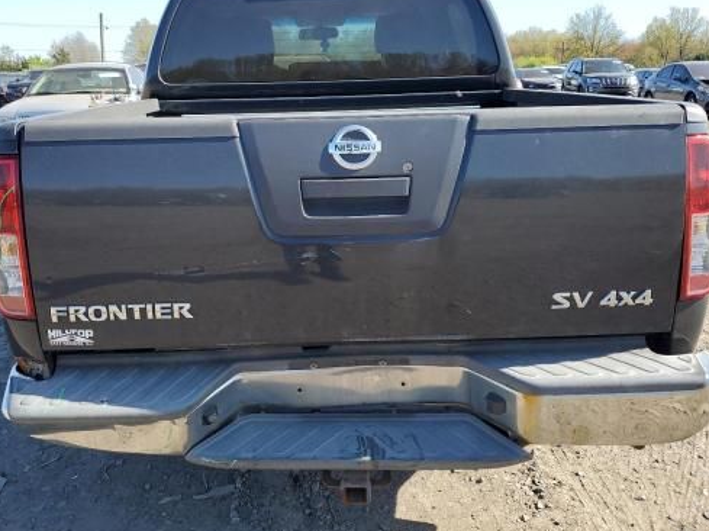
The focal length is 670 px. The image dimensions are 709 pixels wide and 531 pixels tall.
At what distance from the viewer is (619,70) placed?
25.5m

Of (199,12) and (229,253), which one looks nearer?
(229,253)

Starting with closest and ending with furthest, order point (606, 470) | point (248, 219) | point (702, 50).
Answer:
point (248, 219), point (606, 470), point (702, 50)

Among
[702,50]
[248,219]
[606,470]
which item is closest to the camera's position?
[248,219]

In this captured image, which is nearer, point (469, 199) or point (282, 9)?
point (469, 199)

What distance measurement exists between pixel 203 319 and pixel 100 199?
504 mm

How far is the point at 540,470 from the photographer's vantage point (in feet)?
10.8

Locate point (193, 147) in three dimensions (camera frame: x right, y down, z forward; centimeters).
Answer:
(-51, -37, 206)

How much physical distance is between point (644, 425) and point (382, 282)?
949mm

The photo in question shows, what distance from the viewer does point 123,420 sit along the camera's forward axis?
2.11 meters

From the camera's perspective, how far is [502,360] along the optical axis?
2.24 m

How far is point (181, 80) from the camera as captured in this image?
370 centimetres

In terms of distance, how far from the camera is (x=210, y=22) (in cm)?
364

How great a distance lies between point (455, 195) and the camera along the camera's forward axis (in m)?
2.10

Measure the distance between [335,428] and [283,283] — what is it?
0.52m

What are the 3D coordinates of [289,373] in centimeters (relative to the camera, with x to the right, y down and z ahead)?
(-22, 36, 221)

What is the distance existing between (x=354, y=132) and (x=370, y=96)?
172 cm

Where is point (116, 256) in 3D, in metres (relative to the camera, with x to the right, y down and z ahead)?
(-0.76, -0.03, 2.09)

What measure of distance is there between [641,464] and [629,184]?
5.79 feet

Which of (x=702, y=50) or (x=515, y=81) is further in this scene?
(x=702, y=50)

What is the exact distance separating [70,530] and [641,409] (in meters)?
2.30

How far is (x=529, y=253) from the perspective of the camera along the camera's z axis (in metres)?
2.15

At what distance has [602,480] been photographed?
10.4ft
